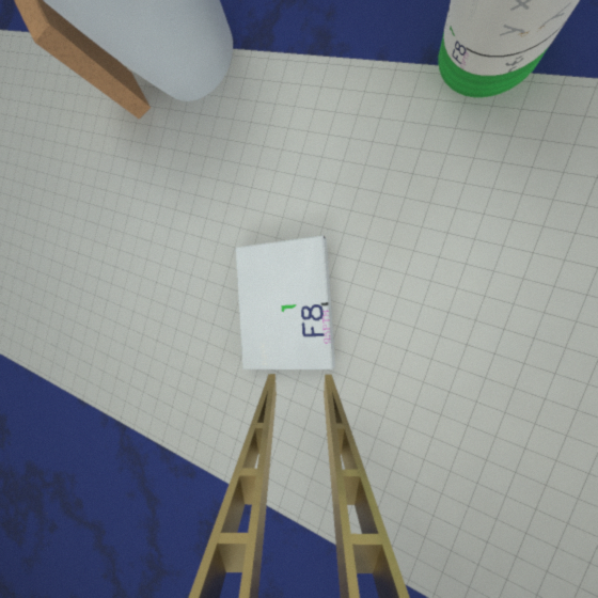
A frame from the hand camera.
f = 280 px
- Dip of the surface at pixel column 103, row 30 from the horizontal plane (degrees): 87
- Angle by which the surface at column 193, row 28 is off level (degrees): 83
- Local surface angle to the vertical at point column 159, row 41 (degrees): 5
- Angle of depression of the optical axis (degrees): 74
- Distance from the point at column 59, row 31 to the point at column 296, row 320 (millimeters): 192
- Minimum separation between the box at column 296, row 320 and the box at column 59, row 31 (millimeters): 126
